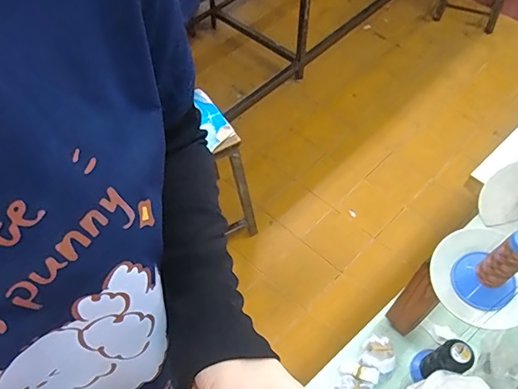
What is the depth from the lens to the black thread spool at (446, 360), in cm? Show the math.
Edges: (409, 367), (474, 354)
Physical size parallel to the image plane ≈ 9.6 cm
Size in the image = sqrt((474 - 409)^2 + (367 - 354)^2) = 66 px
Focal length ≈ 450 px
Distance = focal length * physical size / size in the image = 450 * 9.6 / 66 = 65.5 cm
